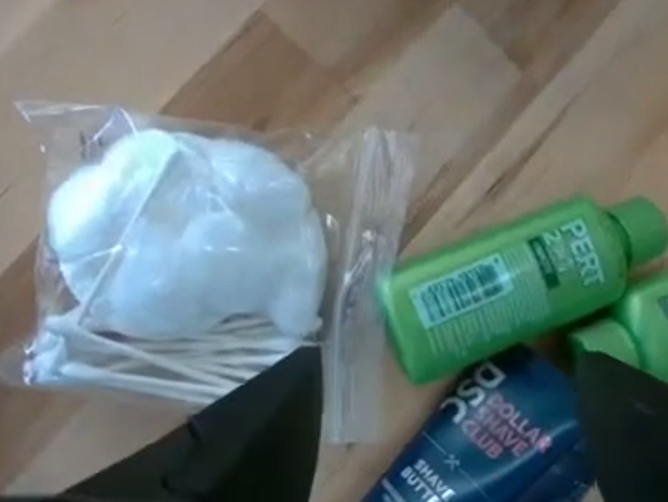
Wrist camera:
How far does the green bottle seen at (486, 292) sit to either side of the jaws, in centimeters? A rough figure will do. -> 2 cm to the right
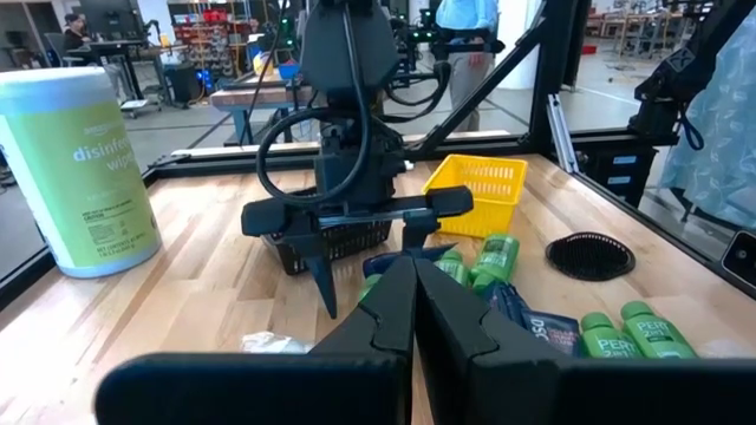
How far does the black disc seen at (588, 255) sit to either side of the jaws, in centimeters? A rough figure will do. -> 22 cm to the right
